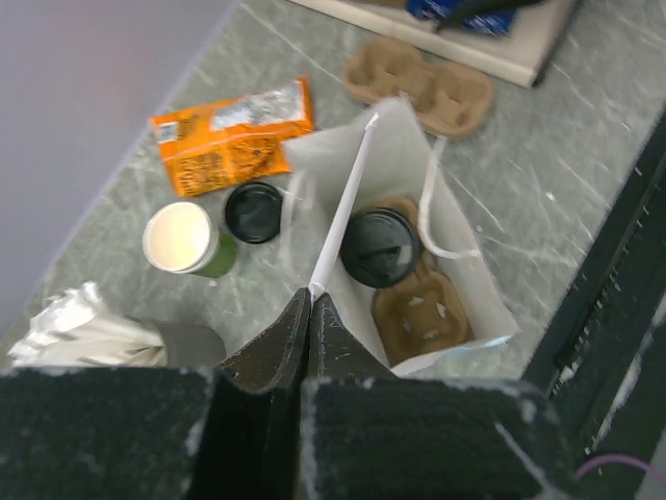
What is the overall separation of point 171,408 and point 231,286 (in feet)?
1.966

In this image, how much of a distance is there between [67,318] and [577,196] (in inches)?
25.09

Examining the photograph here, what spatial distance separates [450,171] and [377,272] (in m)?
0.239

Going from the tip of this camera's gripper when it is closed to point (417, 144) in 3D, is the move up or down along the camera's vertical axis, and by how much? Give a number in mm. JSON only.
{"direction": "up", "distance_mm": 115}

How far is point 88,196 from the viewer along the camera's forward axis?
2.268 ft

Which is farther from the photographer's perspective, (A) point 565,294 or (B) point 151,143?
(B) point 151,143

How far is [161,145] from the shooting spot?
0.666 metres

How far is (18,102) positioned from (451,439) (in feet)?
2.244

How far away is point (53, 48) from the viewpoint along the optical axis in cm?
53.4

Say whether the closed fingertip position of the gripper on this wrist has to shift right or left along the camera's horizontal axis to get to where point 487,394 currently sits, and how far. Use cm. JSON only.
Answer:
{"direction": "right", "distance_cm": 1.9}

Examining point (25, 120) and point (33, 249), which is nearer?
point (25, 120)

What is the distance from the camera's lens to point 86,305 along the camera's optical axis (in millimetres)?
416

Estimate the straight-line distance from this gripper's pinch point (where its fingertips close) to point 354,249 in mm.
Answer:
306

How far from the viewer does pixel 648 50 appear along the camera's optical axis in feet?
1.920

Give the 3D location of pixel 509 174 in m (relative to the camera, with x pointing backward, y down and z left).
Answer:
(-0.578, -0.111, -0.253)

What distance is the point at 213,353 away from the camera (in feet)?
1.823

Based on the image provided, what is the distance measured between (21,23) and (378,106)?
1.524 feet

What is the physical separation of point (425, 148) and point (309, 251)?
295 millimetres

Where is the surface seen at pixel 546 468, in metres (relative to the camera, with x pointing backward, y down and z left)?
(-0.030, 0.016, -0.016)

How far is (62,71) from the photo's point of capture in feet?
1.826

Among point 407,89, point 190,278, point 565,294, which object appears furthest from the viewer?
point 190,278

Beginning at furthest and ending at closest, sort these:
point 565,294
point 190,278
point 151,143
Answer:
point 151,143
point 190,278
point 565,294

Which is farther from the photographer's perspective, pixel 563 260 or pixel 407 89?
pixel 407 89

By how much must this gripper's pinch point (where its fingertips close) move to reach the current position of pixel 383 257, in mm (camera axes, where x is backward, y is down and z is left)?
(-296, -12, -62)

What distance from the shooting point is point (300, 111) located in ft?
2.107

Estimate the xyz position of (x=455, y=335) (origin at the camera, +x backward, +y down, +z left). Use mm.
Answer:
(-512, 105, -156)

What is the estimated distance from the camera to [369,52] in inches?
24.15
